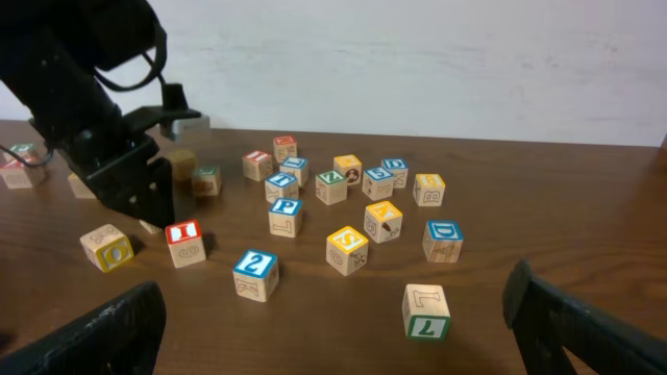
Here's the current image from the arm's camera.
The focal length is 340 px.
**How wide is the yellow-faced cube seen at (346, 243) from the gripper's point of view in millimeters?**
44 millimetres

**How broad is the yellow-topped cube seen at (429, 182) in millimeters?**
35 millimetres

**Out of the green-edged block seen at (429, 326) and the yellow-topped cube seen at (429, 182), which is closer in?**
The green-edged block

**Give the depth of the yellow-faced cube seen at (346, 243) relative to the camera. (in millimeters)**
312 millimetres

